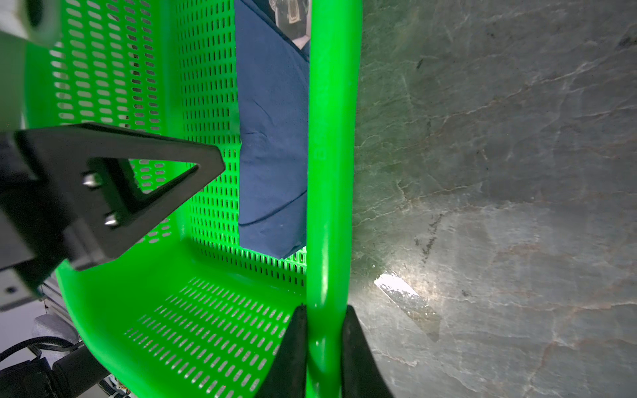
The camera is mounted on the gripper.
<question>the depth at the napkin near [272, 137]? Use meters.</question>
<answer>0.161</answer>
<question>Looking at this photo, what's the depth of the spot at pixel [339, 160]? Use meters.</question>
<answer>0.069</answer>
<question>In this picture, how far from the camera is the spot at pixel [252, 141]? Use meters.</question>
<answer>0.167</answer>
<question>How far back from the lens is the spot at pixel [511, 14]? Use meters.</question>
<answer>0.123</answer>
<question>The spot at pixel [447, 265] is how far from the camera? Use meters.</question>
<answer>0.153</answer>
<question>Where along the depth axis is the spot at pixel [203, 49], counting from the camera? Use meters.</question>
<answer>0.211</answer>
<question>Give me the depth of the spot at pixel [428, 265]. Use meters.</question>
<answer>0.158</answer>
